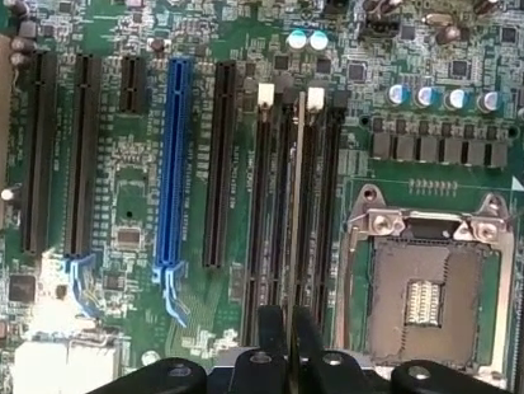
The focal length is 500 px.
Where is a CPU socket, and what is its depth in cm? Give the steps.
Location: (424, 285)
Edges: (372, 301), (477, 310)
Apparent size = √((477 − 372)² + (310 − 301)²) = 105 px
True size ≈ 4.7 cm
Depth = focal length × true size ÷ apparent size = 500 × 4.7 ÷ 105 = 22.4 cm
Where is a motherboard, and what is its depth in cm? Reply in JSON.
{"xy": [147, 50], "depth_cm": 22.5}
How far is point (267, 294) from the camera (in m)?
0.224
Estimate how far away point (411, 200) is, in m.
0.224
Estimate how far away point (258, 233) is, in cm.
22.3
